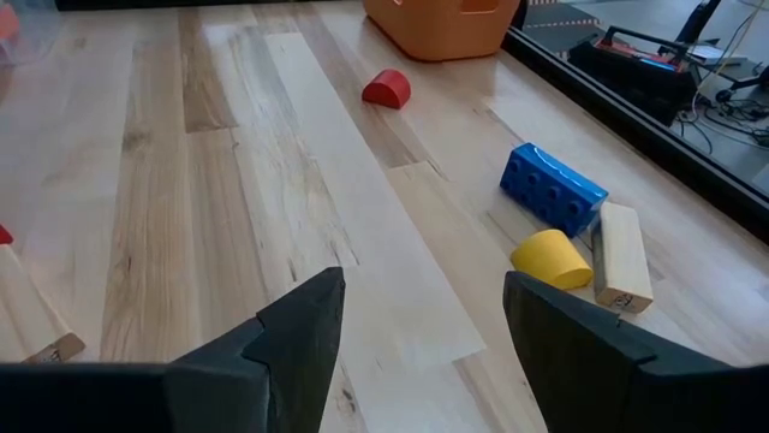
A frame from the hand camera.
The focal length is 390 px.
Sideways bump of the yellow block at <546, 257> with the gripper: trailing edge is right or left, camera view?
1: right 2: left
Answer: 2
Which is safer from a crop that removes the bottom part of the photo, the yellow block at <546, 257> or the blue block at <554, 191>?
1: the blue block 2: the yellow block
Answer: 1
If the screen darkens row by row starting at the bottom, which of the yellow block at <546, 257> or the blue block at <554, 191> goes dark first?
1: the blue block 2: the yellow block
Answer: 2
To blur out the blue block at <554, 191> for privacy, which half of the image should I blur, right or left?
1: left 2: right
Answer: 2
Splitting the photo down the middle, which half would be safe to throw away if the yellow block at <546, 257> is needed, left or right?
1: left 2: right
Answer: 1
